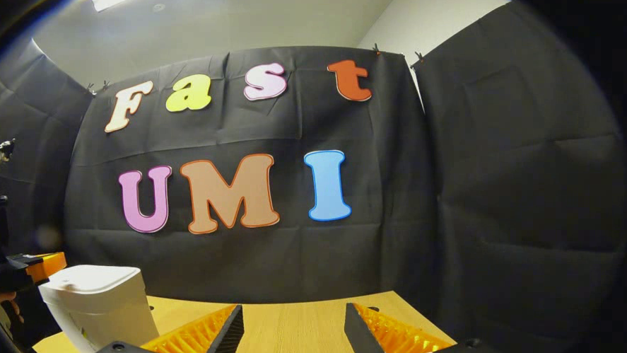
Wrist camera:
<question>Tell me the distance from the camera to the spot at pixel <191, 214>.</question>
<answer>Around 798 mm.</answer>
<question>Which is the more faraway one, the light wooden desktop @ <295, 350> or the spot at pixel <399, 222>?</question>
<answer>Farther: the spot at pixel <399, 222></answer>
<question>For my depth test, please say which of the spot at pixel <389, 184> and the spot at pixel <331, 349> is the farther object.</question>
<answer>It's the spot at pixel <389, 184>.</answer>
<question>How far away does the spot at pixel <244, 150> sit from the point where this was shot?</question>
<answer>The depth is 873 mm.</answer>
<question>Find the distance between the light wooden desktop @ <295, 350> and the spot at pixel <399, 222>.</question>
<answer>Around 647 mm, point to point.</answer>
<question>Estimate depth: the spot at pixel <429, 186>.</question>
<answer>Close to 907 mm.</answer>
<question>For this image, determine the depth of the spot at pixel <177, 162>.</question>
<answer>It's about 844 mm away.</answer>
<question>What distance is there between the spot at pixel <191, 214> and the spot at pixel <244, 150>?</question>
<answer>Looks like 350 mm.</answer>
